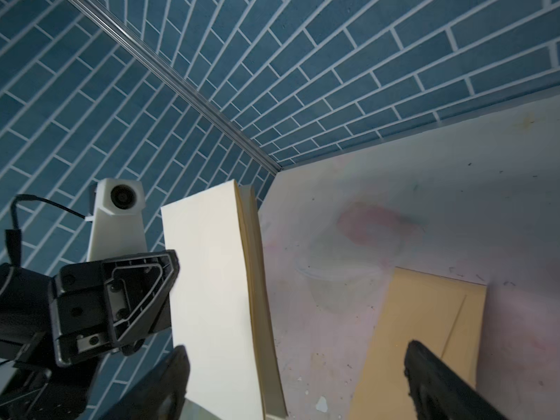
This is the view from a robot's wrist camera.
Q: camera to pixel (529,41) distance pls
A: About 29.5 cm
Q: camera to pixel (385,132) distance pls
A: About 53.2 cm
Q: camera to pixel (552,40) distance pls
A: About 28.3 cm
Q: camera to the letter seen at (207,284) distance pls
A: About 14.9 cm
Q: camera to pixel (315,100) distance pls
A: About 55.3 cm
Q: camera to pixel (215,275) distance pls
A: About 14.3 cm
